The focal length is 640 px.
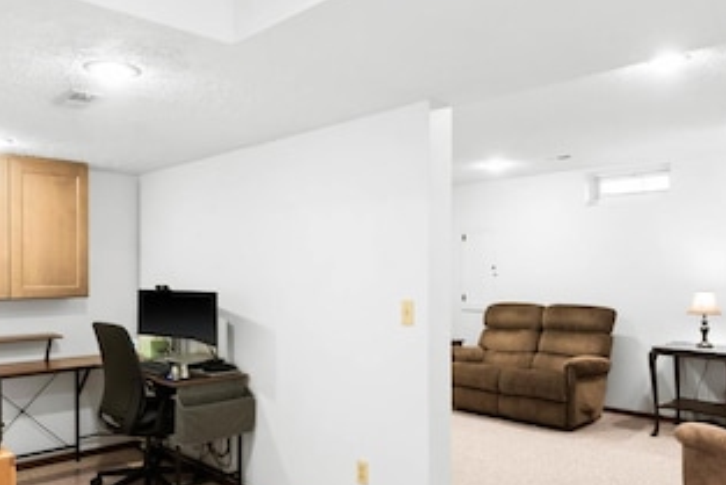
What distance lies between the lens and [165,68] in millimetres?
2643

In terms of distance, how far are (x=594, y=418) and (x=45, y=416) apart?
4.58 m

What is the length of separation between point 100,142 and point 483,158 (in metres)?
3.28

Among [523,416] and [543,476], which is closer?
[543,476]

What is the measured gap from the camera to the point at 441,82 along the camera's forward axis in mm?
2813

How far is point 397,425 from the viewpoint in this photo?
3.02 metres

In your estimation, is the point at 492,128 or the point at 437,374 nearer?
the point at 437,374

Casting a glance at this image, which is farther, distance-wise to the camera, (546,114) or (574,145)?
(574,145)

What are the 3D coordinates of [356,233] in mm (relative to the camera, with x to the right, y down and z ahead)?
(-38, -35, 3306)

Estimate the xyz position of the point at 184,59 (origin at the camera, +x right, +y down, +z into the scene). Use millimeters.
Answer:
(-691, -694, 2526)

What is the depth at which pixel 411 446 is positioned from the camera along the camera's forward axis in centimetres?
294

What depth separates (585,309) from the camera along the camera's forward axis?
6.07m

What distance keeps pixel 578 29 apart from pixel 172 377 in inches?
110

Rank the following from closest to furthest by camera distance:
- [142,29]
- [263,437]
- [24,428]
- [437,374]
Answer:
[142,29]
[437,374]
[263,437]
[24,428]

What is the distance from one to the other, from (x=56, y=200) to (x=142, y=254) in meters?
0.78

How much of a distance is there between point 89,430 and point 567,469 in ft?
11.8

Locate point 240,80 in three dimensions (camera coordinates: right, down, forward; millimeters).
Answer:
(-521, -672, 2761)

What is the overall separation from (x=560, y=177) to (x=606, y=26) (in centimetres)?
448

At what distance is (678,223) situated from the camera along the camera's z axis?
579cm

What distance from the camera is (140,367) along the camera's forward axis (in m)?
3.73

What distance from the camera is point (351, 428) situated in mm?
3255

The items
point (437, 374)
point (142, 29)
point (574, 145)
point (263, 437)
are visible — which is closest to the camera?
point (142, 29)

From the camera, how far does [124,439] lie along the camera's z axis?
16.4ft
